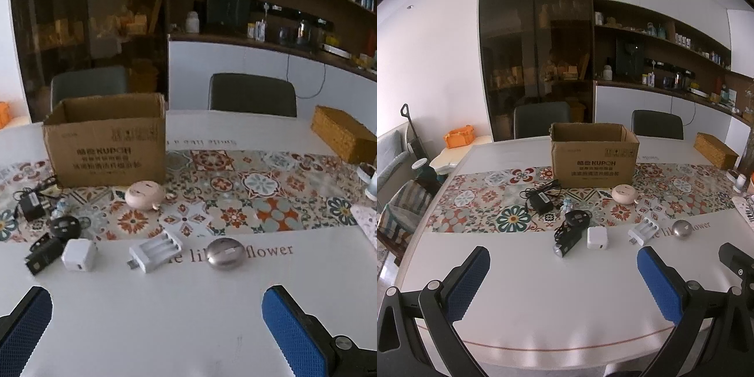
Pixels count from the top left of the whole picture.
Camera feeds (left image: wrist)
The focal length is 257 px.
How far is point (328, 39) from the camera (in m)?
1.216
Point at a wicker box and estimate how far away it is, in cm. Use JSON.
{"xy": [344, 134], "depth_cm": 60.3}
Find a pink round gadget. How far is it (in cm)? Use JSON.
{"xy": [144, 194], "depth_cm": 44.9}
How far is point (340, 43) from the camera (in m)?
1.216
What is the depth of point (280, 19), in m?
1.186
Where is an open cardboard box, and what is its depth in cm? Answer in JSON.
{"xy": [108, 142], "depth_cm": 44.8}
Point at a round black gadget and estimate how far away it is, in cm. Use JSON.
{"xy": [64, 226], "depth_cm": 41.0}
